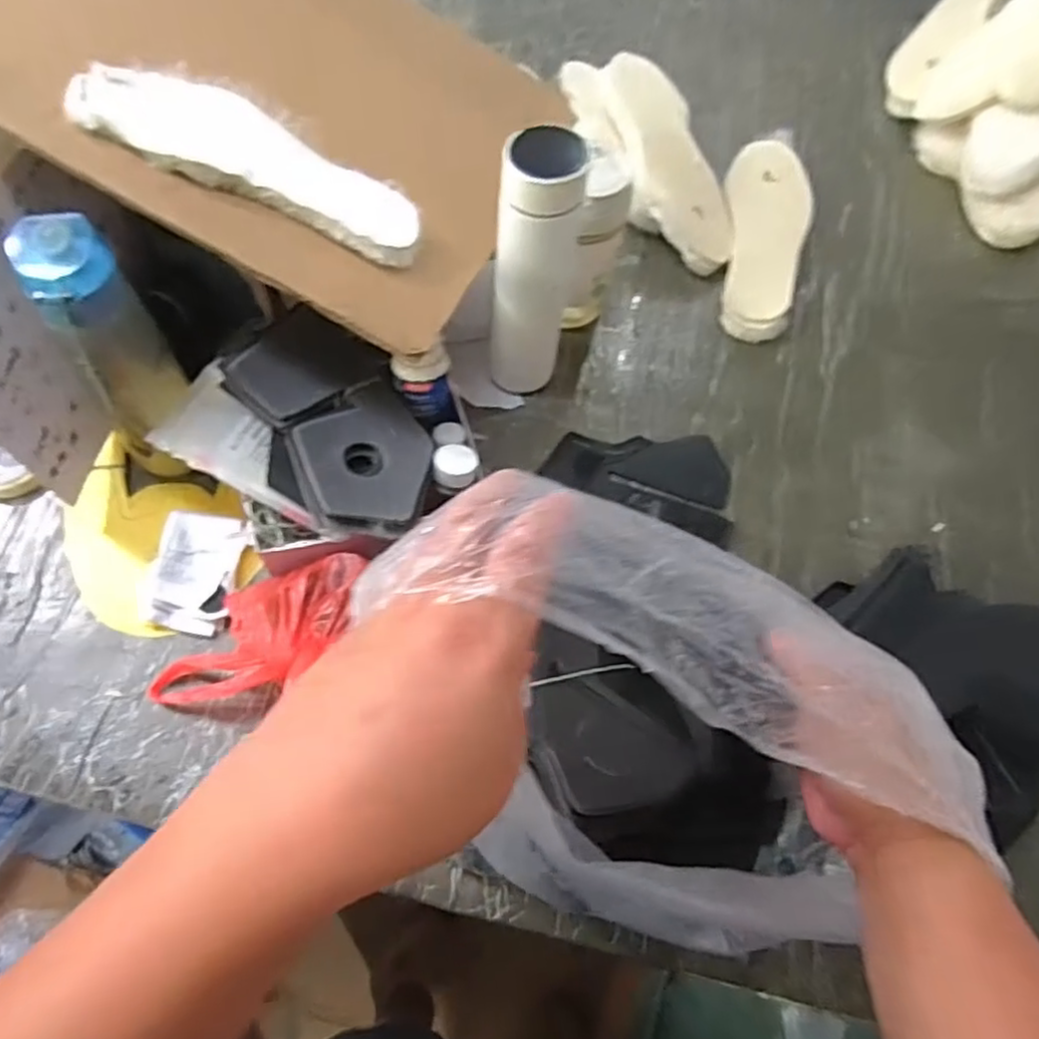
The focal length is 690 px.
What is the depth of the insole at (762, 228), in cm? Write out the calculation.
Edges: (769, 137), (765, 341)
Physical span ~ 21.8 cm
Apparent span = sqrt((769 - 765)**2 + (341 - 137)**2) = 204 px
Distance from the camera = focal length * physical span / apparent span = 690 * 21.8 / 204 = 73.7 cm
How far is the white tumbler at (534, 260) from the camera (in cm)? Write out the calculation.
Edges: (549, 124), (524, 396)
Physical span ~ 23.6 cm
Apparent span = sqrt((549 - 524)**2 + (396 - 124)**2) = 273 px
Distance from the camera = focal length * physical span / apparent span = 690 * 23.6 / 273 = 59.6 cm
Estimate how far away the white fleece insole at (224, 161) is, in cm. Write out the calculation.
Edges: (72, 76), (420, 232)
Physical span ~ 28.8 cm
Apparent span = sqrt((420 - 72)**2 + (232 - 76)**2) = 381 px
Distance from the camera = focal length * physical span / apparent span = 690 * 28.8 / 381 = 52.2 cm
